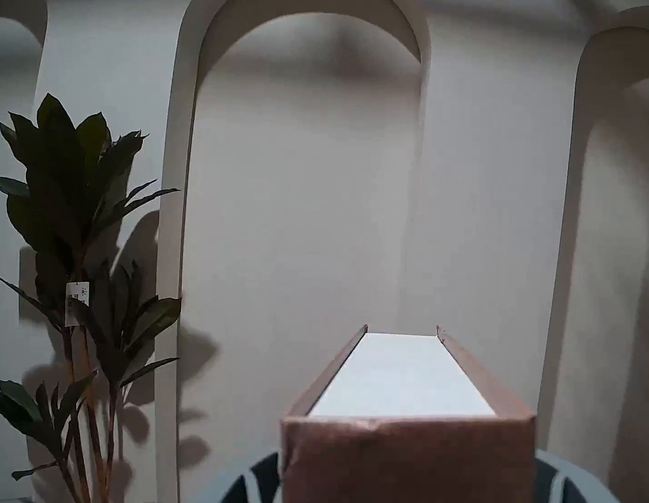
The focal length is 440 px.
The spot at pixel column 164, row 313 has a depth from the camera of 136.8 centimeters.
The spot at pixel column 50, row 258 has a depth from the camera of 121.2 centimeters.
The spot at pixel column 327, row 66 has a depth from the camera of 161.1 centimeters.
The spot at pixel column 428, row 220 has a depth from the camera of 139.1 centimeters.
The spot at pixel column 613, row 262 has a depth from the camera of 152.1 centimeters.
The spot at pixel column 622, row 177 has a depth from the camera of 152.2 centimeters.
